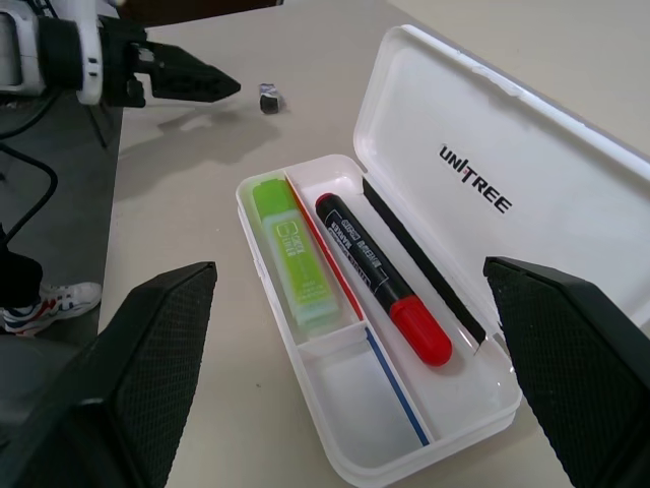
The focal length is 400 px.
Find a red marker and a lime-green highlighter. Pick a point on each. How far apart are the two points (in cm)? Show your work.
Red marker: at (402, 305), depth ≈ 19.3 cm
Lime-green highlighter: at (306, 285), depth ≈ 21.0 cm
Offset across the image ≈ 4.8 cm
Depth offset = 21.0 - 19.3 = 1.7 cm
Distance = √(offset across the image² + depth offset²) = √(4.8² + 1.7²) = 5.1 cm
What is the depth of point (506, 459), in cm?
15.2
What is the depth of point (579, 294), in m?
0.072
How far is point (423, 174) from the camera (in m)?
0.224
